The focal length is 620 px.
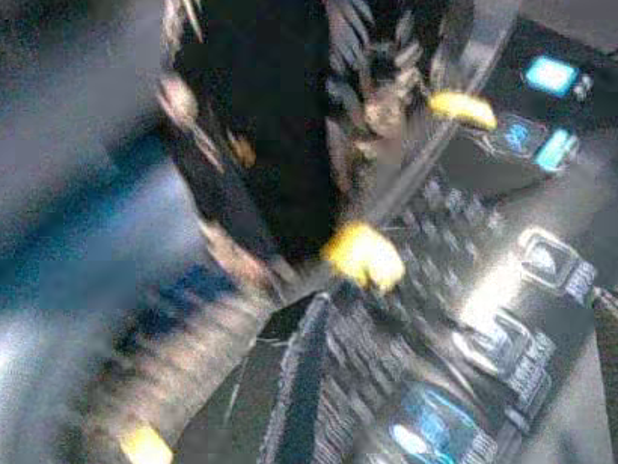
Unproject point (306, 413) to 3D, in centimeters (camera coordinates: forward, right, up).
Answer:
(8.9, 0.0, -2.6)

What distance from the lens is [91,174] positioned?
1.421 feet

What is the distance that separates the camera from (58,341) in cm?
45.3

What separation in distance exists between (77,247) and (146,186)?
0.214ft

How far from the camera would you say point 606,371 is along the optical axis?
0.10 m

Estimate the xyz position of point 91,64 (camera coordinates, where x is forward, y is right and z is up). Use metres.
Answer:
(0.399, -0.135, 0.105)

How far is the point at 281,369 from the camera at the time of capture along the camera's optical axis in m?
0.08

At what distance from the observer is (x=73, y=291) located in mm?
454

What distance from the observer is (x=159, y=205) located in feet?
1.58

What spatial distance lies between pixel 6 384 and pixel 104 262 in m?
0.10

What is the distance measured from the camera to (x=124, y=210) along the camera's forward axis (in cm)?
46.5

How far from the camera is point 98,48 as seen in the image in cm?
39.9

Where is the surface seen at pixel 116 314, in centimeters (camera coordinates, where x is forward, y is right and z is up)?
(48.7, -14.6, -6.3)

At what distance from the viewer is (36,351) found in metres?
0.44

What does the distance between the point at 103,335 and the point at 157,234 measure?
0.09 meters
